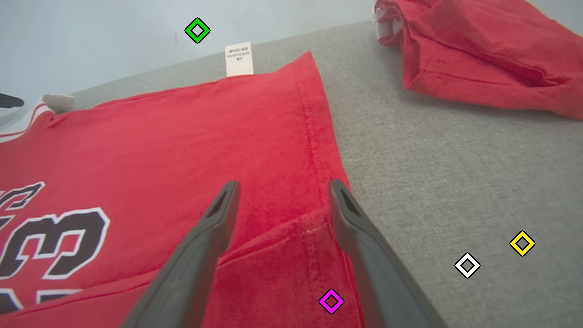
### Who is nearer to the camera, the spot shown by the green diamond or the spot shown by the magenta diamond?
spot shown by the magenta diamond

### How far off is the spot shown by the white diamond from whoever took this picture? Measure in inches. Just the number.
3.8

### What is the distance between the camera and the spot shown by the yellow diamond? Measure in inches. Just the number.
3.9

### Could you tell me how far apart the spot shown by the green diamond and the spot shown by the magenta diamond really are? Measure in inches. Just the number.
20.8

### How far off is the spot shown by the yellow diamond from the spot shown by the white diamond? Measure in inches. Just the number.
1.2

